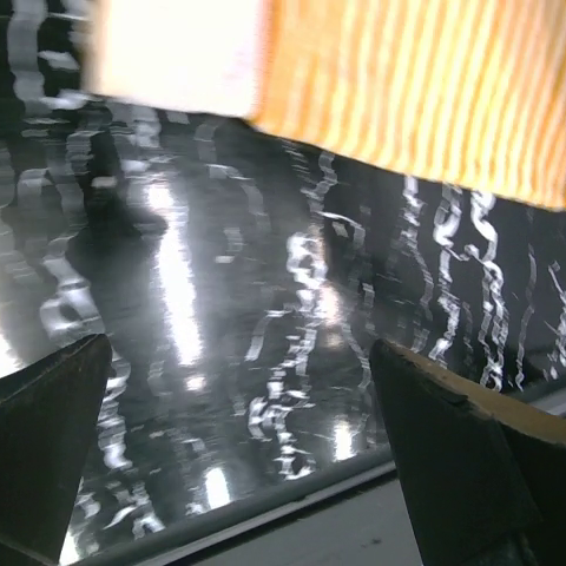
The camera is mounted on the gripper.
Input: Which way, and how far, should the hand shift sideways to be centered on the striped towel at pixel (484, 94)? I need it in cm.
Output: Roughly 17.2 cm right.
Input: How much farther forward along the tool axis is the cloth at pixel (188, 56) than the fingertips? I need it in cm.
Output: About 17.1 cm along the axis.
Input: Where is the cloth at pixel (188, 56) left-right relative to the gripper fingers, and how far? I need it in cm.
Output: 3.0 cm left or so.
Input: Compute the distance along the gripper's forward axis from the finger tips to the striped towel at pixel (484, 94). I need it in cm.
Output: Roughly 23.8 cm ahead of the tips.
